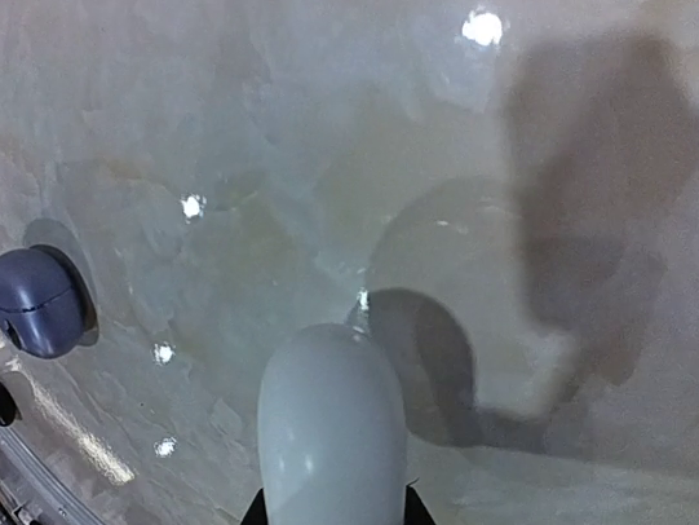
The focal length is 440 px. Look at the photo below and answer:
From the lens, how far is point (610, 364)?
8.3cm

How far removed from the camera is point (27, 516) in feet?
1.956

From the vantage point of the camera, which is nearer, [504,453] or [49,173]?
[504,453]

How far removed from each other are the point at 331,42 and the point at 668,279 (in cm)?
8.3

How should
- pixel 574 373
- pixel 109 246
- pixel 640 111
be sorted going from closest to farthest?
pixel 640 111
pixel 574 373
pixel 109 246

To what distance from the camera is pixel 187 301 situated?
0.130 m

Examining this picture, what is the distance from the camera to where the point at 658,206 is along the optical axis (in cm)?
6.9

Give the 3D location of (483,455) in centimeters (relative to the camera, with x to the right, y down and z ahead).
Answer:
(3.6, 5.1, 10.5)

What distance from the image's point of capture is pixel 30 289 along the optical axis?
0.450ft

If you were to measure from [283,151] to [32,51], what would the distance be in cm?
12.0

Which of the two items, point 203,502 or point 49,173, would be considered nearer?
point 49,173

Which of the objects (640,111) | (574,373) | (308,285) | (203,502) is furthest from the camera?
(203,502)

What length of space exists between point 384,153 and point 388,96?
1.2cm

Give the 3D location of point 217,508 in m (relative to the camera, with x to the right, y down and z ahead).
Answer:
(-0.062, 0.116, 0.179)

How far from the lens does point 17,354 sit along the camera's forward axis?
0.765ft

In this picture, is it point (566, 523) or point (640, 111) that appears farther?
point (566, 523)

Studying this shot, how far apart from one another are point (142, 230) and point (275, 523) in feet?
0.324

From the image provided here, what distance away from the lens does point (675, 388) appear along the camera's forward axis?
0.254 feet

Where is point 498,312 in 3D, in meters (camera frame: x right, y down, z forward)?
(0.032, 0.010, 0.090)

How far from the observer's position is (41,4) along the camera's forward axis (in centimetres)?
11.4

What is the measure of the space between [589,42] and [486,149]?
29mm

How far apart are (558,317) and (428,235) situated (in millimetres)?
33

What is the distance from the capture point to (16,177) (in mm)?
155
